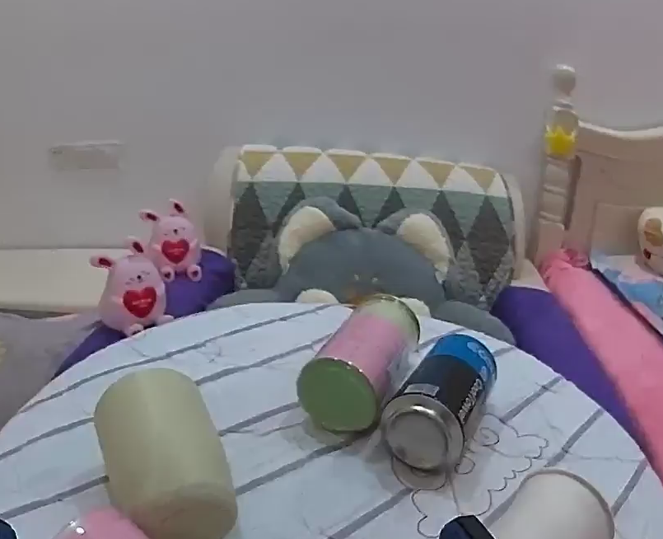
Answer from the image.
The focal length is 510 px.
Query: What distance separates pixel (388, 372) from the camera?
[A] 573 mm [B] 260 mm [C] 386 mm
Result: [C]
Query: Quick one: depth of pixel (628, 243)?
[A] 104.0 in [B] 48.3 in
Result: [B]
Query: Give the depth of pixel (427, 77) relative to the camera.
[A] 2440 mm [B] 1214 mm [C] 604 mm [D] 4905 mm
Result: [B]
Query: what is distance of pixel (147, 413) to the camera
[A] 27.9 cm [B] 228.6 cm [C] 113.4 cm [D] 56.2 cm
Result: [A]
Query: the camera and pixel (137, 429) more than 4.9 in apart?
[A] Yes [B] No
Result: [A]
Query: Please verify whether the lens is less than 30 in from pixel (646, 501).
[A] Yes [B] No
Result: [A]
